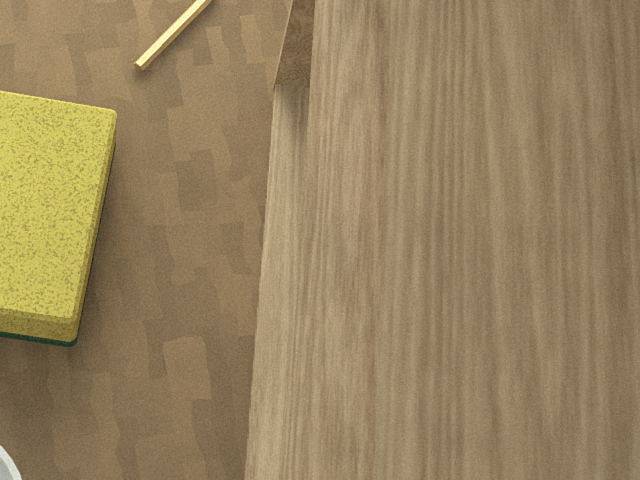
deeper of the spot at pixel (290, 150) and the spot at pixel (398, 425): the spot at pixel (290, 150)
lens-to-spot at pixel (51, 90) distance: 72.2 cm
the spot at pixel (517, 119) depth (from camera): 33.0 cm
